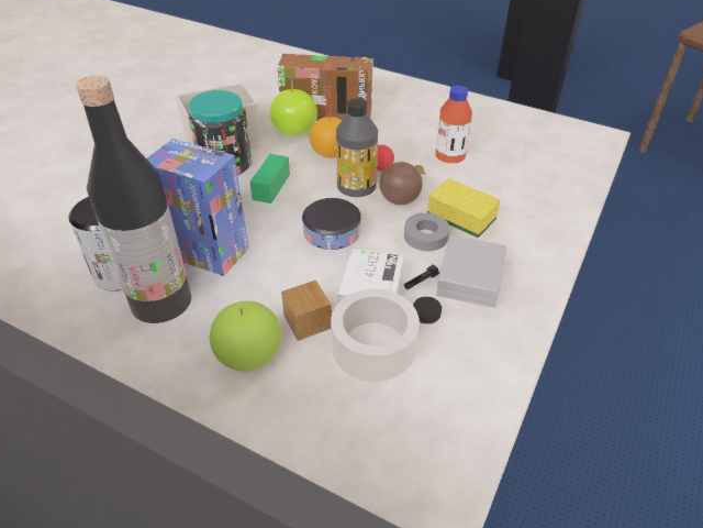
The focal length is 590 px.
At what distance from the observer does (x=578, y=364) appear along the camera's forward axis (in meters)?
1.529

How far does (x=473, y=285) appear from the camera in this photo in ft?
2.475

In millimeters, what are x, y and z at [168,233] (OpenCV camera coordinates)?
(-208, -35, 687)

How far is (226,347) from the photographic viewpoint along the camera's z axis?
2.134 ft

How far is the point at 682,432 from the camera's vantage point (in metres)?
1.382

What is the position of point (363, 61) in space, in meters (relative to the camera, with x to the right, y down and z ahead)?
(0.021, -0.366, 1.069)

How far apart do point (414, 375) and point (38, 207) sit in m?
0.631

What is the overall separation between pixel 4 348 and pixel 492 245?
2.069ft

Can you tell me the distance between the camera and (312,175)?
986 mm

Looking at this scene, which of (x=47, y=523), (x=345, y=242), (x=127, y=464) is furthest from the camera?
(x=345, y=242)

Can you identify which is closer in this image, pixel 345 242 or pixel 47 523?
pixel 47 523

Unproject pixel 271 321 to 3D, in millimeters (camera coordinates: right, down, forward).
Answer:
(-89, 65, 670)

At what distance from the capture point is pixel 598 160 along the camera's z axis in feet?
3.363

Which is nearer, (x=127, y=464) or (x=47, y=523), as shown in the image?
(x=127, y=464)

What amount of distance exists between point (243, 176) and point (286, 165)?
0.253 feet

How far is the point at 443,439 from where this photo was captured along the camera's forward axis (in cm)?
63.0

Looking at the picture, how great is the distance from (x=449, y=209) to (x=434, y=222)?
0.031 m

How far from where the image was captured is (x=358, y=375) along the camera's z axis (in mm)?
683

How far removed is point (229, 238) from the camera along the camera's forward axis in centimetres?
79.2

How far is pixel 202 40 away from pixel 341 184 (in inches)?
26.36

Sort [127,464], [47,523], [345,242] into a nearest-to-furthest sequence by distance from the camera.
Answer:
[127,464], [47,523], [345,242]

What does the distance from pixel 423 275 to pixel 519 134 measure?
0.441 m
